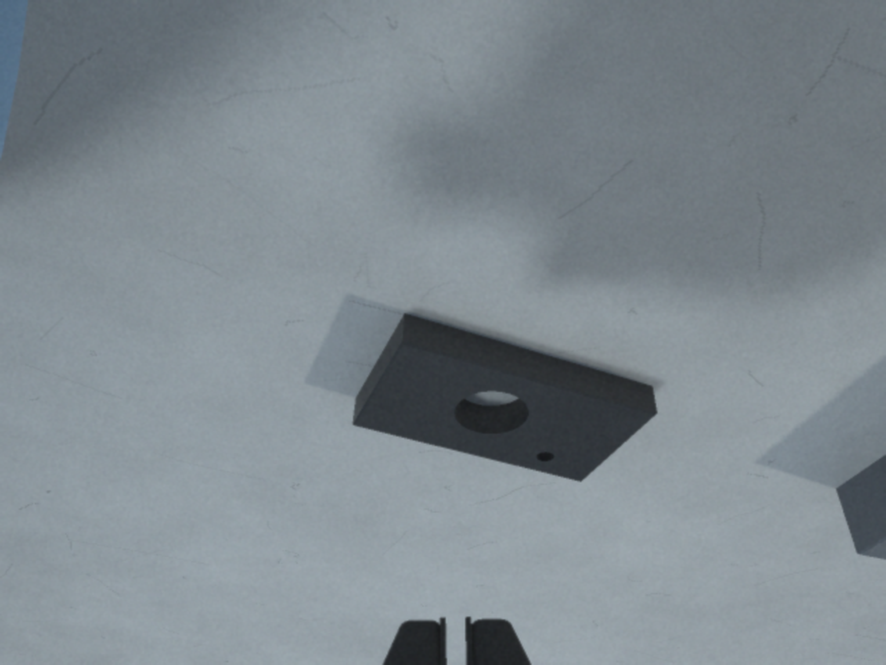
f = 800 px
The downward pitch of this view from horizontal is 40°.
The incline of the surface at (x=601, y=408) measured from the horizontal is 1°.
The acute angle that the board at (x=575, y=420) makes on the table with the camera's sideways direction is 23°.
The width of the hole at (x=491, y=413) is 0.018 meters.
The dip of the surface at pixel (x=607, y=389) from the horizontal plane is 90°.
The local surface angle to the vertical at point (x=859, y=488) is 0°.
